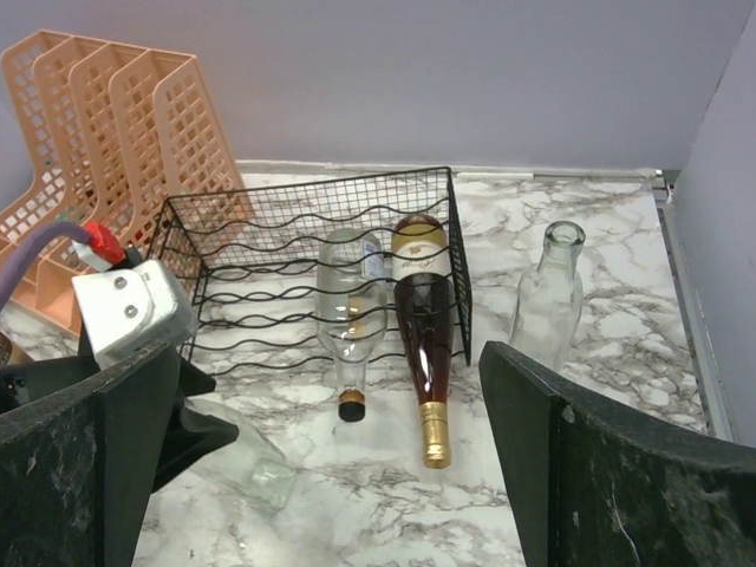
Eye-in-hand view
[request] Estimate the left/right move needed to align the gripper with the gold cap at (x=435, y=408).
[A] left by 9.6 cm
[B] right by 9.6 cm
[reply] [B]
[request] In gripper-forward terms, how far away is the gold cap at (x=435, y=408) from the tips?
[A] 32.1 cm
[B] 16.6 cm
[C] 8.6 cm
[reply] [B]
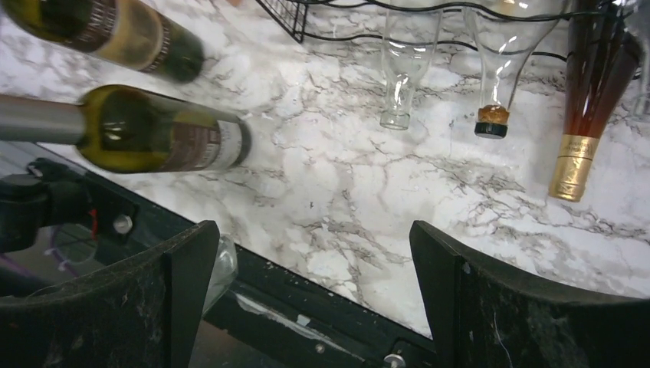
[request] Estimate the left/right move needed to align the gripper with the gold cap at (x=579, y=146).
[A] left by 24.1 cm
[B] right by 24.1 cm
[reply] [B]
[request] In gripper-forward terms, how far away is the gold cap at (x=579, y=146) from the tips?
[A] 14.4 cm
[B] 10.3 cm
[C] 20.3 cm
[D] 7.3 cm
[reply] [A]
